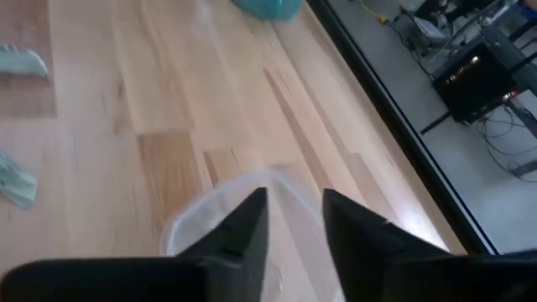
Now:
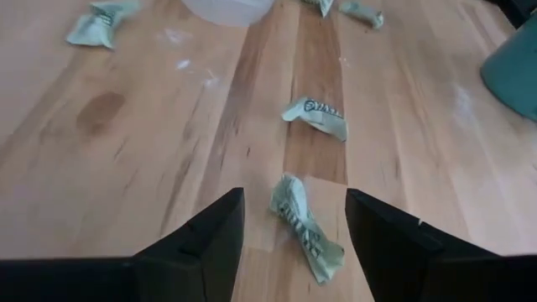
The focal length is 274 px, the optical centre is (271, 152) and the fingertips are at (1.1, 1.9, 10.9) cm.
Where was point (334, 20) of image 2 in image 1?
out of view
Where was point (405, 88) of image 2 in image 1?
[135, 10]
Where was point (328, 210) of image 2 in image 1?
[32, 144]
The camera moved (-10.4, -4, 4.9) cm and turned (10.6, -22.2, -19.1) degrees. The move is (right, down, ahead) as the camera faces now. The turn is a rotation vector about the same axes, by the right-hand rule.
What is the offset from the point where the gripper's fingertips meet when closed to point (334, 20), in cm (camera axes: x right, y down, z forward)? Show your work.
Same point in image 1: out of view, so can't triangulate
Estimated depth ≈ 28.6 cm
Right of the camera ≈ 6.7 cm
Down from the camera ≈ -13.9 cm
Offset = (right, down, depth) - fingertips = (6.7, -13.9, 28.6) - (1.1, 1.9, 10.9) = (5.6, -15.8, 17.7) cm
Would closing now pinch that exact spot? no
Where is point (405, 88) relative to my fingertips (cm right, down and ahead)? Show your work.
Same point in image 1: (135, 10)
Lens distortion: small
Without the rotation = (135, 10) rotated by (-10.6, 22.2, 19.1) degrees = (292, 62)
Disparity in x = 292 - 405 = -113 px
Pixels from centre = 292 - 271 = 21 px
Depth = (focal length * move right - pixels from centre * move ahead) / disparity = (274 * (-10.4) - 21 * 4.9) / (-113) = (-2849.6 - 102.9) / (-113) = -2952.5 / (-113) = 26.1 cm
Right of the camera = (x - centre x) * depth / focal length = (405 - 271) * 26.1 / 274 = 12.8 cm
Down from the camera = (y - centre y) * depth / focal length = (88 - 152) * 26.1 / 274 = -6.1 cm
Offset = (right, down, depth) - fingertips = (12.8, -6.1, 26.1) - (1.1, 1.9, 10.9) = (11.7, -8.0, 15.2) cm
Would closing now pinch that exact spot? no
